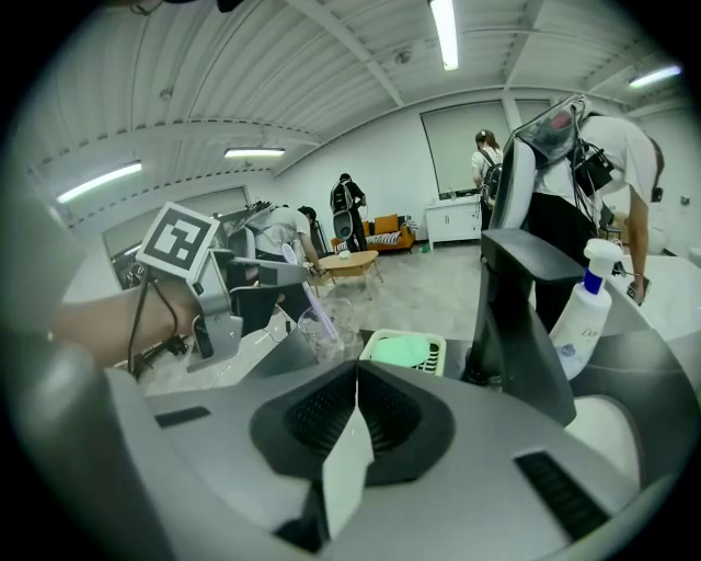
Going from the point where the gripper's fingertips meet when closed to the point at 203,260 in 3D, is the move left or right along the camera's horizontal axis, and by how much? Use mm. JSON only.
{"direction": "left", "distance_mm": 130}

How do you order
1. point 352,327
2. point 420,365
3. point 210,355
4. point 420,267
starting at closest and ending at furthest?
point 210,355, point 420,365, point 352,327, point 420,267

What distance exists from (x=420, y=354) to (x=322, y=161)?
4362 mm

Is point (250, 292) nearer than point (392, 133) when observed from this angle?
Yes

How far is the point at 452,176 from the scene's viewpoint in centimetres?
253.6

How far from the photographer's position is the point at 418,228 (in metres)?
3.219

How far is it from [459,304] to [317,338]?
60.16 inches

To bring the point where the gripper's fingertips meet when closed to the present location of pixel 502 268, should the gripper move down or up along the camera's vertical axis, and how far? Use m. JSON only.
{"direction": "up", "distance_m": 0.060}

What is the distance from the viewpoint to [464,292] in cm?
150.4

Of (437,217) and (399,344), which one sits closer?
(399,344)

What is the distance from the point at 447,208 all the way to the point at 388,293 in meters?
1.765

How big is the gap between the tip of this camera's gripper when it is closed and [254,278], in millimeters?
143

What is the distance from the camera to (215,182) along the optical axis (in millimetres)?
2785

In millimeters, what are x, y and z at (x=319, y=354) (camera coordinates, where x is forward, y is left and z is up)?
(247, 61, -122)

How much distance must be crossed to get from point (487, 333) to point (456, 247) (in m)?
3.054

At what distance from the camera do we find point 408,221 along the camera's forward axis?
9.546 feet

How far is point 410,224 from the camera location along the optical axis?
2849mm

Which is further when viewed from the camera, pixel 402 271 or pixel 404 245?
pixel 404 245

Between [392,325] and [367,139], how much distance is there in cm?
355.6

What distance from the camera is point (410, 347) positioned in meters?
0.229

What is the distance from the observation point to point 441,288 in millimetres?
1678

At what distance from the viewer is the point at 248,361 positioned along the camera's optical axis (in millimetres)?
1378

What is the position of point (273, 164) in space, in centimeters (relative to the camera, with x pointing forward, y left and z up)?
(366.8, 226.8, 307.4)

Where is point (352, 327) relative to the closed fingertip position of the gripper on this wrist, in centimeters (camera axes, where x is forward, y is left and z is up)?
(15.0, 0.1, -2.5)

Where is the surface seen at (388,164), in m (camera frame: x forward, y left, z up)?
(2.901, -0.626, 2.278)

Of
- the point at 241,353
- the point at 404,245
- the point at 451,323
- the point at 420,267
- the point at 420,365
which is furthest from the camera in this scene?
the point at 404,245

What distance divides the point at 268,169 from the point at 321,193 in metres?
1.880
